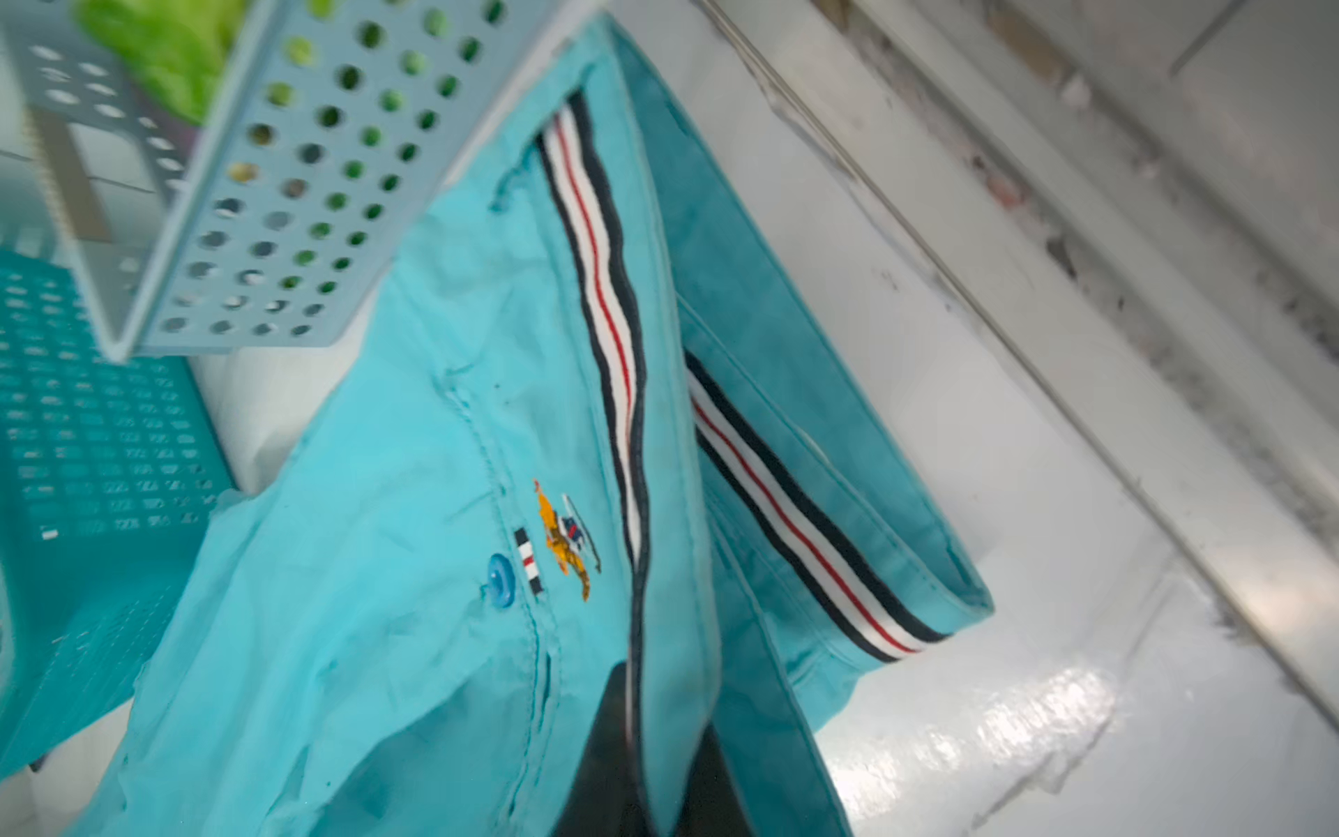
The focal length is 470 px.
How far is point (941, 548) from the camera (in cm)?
12.6
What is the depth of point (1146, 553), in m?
0.118
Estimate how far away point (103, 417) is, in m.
0.267
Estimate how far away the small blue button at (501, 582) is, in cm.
15.4
